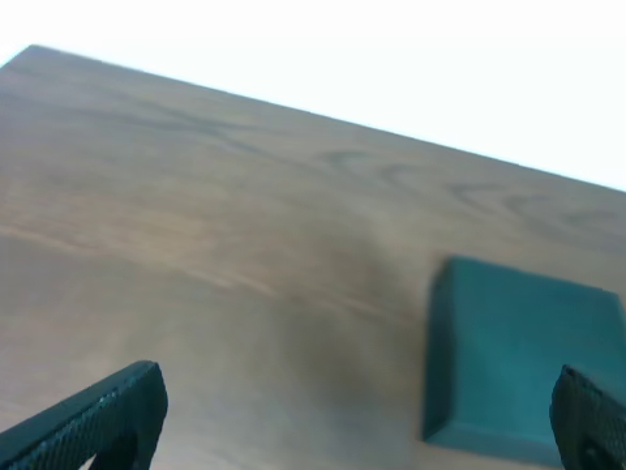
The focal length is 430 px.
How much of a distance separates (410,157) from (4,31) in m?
0.694

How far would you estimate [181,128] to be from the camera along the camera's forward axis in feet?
2.134

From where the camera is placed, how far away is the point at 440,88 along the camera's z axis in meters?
0.653

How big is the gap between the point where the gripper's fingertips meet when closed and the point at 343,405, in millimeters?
364

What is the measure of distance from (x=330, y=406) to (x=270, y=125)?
433 mm

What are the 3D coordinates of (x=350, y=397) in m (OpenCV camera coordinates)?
(0.039, 0.168, 0.435)

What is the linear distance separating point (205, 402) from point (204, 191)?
0.903 ft

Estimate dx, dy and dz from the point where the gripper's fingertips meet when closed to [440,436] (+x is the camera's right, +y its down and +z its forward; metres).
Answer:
(0.112, 0.158, 0.295)

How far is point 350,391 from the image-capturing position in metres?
0.440

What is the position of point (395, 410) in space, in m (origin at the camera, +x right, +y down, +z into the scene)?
(0.086, 0.182, 0.432)

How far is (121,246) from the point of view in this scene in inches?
20.40

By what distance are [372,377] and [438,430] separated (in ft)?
0.303

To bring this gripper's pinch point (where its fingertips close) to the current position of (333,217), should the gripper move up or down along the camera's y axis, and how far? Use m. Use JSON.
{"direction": "up", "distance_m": 0.058}

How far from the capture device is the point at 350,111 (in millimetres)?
716

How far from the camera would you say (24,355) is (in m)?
0.434

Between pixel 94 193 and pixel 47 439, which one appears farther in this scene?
pixel 94 193

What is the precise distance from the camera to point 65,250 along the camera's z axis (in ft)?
1.664

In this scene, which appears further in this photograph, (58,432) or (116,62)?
(116,62)

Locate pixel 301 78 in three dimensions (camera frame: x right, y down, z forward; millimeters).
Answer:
(-17, -253, 692)

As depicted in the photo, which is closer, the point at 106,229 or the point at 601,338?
the point at 601,338

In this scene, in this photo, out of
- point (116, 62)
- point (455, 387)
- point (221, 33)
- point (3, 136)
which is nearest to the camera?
point (455, 387)

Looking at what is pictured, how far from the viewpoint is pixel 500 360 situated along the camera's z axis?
38.1cm

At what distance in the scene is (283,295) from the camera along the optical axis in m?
0.499

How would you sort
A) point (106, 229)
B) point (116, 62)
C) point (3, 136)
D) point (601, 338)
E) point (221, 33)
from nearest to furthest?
point (601, 338) < point (106, 229) < point (3, 136) < point (221, 33) < point (116, 62)

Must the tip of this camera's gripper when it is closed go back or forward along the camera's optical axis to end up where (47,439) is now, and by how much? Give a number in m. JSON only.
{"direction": "back", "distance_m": 0.030}

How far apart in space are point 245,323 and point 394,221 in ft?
0.808

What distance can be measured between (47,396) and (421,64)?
0.618 meters
